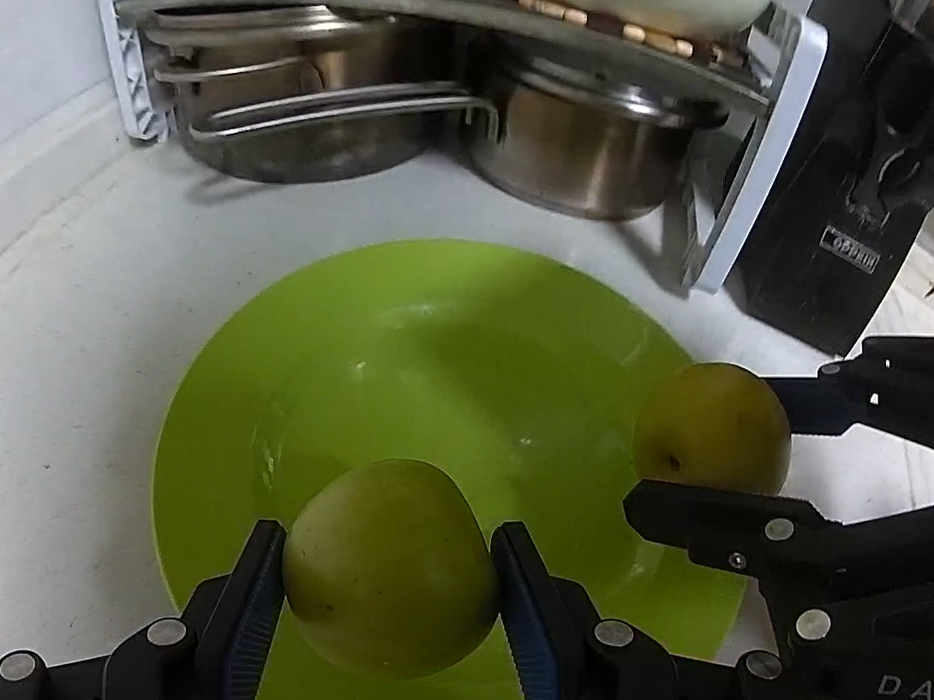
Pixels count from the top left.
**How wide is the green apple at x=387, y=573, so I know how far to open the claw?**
1.6 inches

